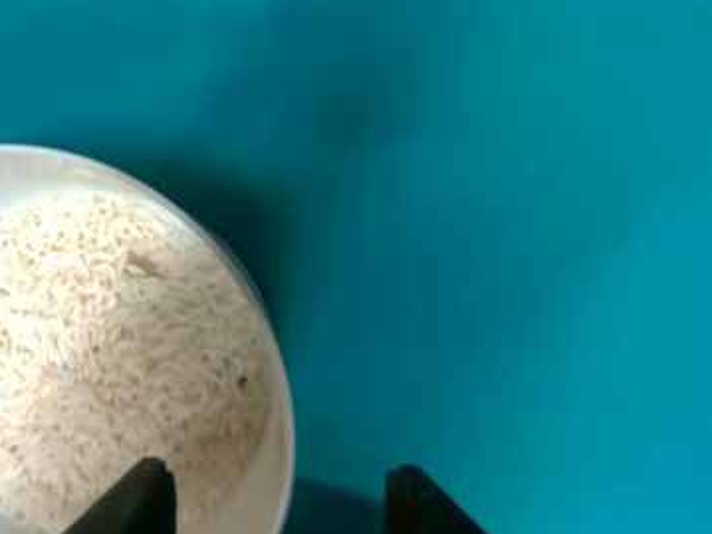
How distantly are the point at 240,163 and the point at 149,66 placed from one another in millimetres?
36

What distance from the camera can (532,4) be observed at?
16.0 centimetres

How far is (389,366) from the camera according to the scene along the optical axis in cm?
17.6

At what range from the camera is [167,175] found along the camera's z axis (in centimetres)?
17.0

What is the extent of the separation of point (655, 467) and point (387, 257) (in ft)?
0.290

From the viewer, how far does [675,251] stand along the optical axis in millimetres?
168

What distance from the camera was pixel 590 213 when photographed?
0.167m

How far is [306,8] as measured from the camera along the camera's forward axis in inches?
6.38

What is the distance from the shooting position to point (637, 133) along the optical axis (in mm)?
164

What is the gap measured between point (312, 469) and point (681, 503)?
0.097 metres

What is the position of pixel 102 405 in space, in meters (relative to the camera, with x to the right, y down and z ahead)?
(-0.066, 0.036, 0.162)

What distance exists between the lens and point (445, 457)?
17.9 centimetres

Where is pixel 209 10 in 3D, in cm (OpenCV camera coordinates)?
(-3.8, -6.6, 16.3)

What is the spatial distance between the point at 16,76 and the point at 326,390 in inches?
4.79

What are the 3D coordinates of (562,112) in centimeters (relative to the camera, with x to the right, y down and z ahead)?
(5.0, -3.8, 16.4)

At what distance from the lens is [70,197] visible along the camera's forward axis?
155mm

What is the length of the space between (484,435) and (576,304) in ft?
0.137

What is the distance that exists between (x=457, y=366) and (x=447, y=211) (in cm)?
4.1
